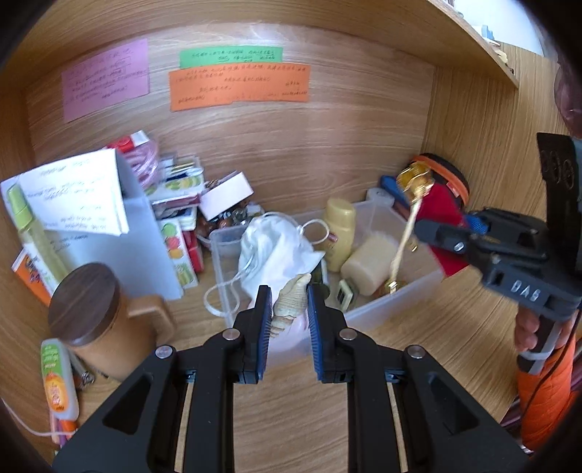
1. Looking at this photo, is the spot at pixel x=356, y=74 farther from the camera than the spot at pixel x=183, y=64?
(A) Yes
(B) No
(A) Yes
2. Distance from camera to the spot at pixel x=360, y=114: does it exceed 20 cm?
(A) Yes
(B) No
(A) Yes
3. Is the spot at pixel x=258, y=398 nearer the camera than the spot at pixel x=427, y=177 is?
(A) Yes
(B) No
(B) No
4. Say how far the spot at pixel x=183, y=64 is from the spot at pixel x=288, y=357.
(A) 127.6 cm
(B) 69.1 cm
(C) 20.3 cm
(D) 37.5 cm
(D) 37.5 cm
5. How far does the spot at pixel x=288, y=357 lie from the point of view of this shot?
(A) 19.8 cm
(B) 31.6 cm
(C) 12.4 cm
(A) 19.8 cm
